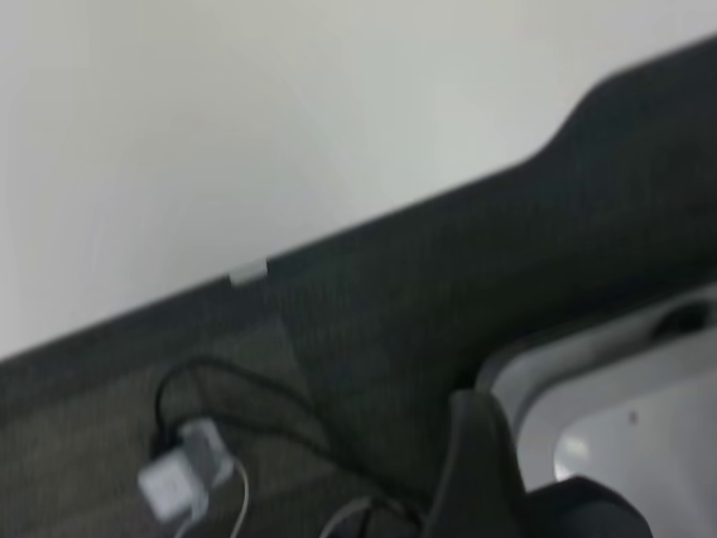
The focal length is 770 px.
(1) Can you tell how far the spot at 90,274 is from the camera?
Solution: 42.2 centimeters
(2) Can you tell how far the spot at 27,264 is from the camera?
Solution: 42.2 centimeters
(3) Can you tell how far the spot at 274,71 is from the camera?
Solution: 41.5 centimeters
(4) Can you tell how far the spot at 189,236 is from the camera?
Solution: 42.0 centimeters
